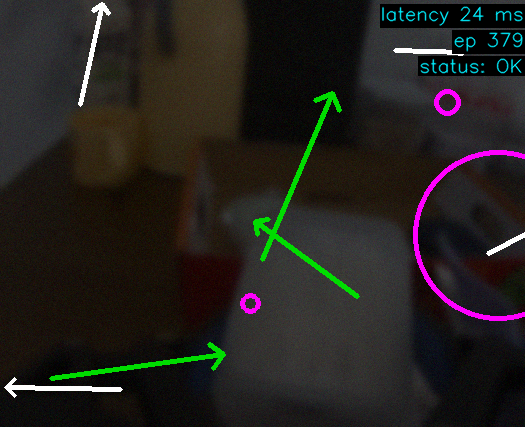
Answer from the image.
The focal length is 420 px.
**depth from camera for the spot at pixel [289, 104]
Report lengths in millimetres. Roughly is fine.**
620

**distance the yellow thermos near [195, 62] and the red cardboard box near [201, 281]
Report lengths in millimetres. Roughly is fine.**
292

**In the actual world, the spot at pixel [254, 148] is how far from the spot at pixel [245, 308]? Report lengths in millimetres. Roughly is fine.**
355

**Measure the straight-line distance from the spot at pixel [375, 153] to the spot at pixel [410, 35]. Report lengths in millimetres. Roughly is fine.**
322

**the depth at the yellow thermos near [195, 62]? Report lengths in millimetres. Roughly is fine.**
462

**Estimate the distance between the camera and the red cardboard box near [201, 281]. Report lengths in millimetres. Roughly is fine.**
274

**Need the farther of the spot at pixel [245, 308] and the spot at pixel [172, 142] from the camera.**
spot at pixel [172, 142]

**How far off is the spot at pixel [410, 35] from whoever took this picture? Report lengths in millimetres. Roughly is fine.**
656

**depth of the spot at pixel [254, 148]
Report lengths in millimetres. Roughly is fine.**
467

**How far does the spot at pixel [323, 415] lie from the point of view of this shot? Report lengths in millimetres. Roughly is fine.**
106

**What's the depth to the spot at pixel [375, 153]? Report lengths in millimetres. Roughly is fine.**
483

